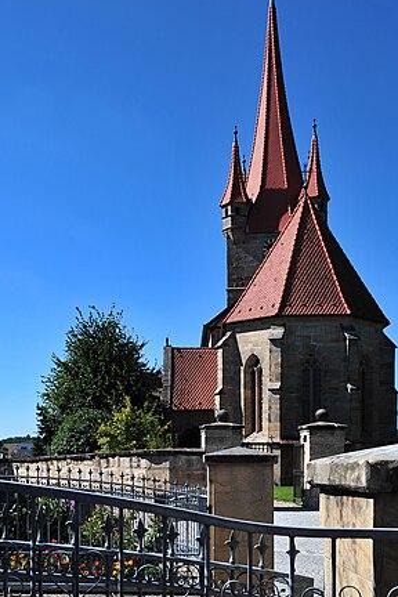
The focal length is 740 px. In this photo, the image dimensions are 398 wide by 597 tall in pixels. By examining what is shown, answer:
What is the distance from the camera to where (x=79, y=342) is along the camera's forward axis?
1368 inches

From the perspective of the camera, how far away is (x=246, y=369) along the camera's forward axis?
31.6m

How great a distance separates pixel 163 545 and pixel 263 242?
4109 cm

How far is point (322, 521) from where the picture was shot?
284cm

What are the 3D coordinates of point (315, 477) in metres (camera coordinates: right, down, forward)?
(0.44, 0.68, 2.77)

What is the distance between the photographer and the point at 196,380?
3826 cm

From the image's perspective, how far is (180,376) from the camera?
38.6m

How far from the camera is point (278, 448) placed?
28.1 m

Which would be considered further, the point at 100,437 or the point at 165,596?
the point at 100,437

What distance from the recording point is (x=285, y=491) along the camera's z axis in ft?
78.0

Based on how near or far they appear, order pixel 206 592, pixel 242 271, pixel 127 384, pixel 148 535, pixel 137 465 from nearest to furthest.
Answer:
pixel 206 592 < pixel 148 535 < pixel 137 465 < pixel 127 384 < pixel 242 271

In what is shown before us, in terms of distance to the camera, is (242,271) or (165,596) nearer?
(165,596)

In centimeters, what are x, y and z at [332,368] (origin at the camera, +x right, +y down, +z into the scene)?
(539, 283, 2976)

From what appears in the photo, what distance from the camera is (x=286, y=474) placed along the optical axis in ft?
91.4

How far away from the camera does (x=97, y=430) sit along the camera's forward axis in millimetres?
28977

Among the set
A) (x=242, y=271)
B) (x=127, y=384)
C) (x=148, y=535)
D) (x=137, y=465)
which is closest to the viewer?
(x=148, y=535)

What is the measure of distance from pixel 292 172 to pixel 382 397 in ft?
58.8

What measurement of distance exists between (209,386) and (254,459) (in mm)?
29125

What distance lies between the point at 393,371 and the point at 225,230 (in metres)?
15.7

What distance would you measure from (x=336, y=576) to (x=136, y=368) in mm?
32356

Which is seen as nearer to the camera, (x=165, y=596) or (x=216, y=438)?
(x=165, y=596)

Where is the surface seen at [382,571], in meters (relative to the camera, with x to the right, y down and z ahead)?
(0.60, 0.90, 2.38)

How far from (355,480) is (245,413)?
29487 millimetres
